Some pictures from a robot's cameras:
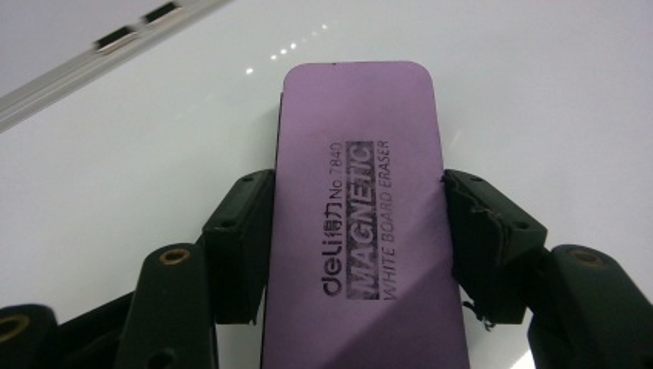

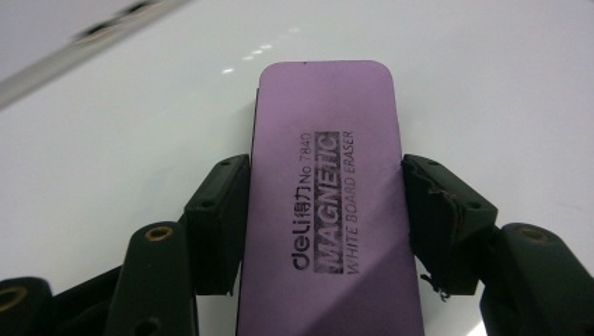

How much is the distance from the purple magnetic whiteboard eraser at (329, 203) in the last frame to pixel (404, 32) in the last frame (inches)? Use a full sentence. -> The estimated distance from pixel (404, 32) in the last frame to the purple magnetic whiteboard eraser at (329, 203) in the last frame is 4.7 inches.
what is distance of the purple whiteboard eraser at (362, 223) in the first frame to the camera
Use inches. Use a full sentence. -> The image puts the purple whiteboard eraser at (362, 223) in the first frame at a depth of 3.3 inches.
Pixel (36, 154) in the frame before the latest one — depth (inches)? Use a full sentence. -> Pixel (36, 154) in the frame before the latest one has a depth from the camera of 5.5 inches.
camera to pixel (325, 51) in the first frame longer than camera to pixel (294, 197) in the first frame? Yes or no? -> yes
